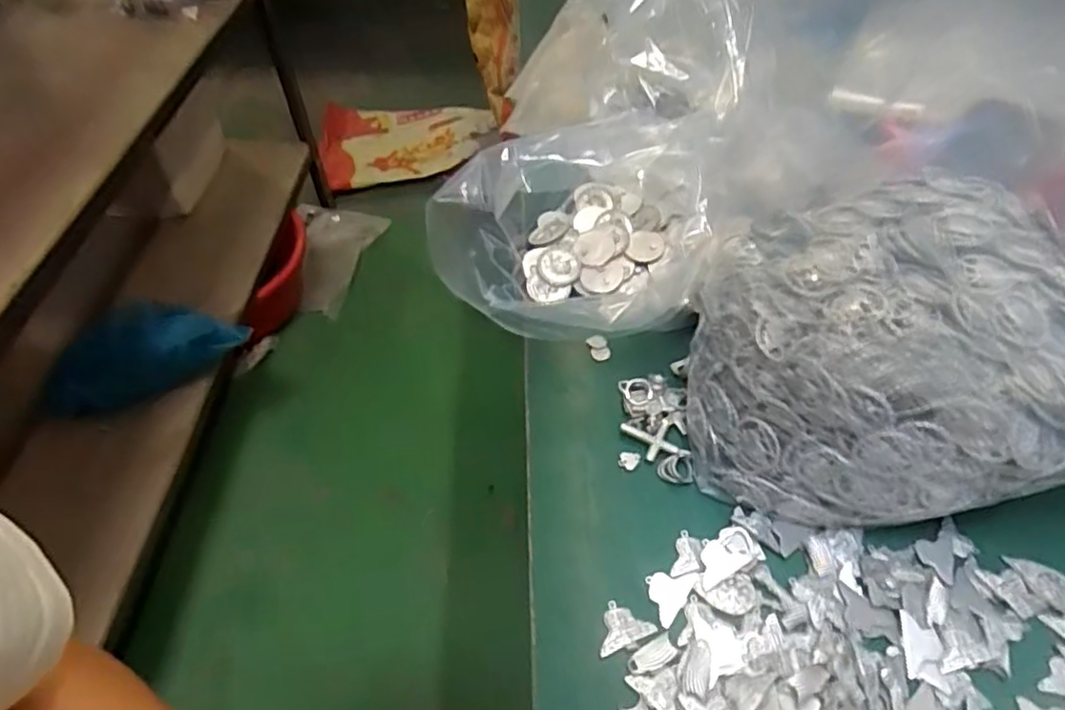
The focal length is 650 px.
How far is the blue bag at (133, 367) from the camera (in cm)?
105.6
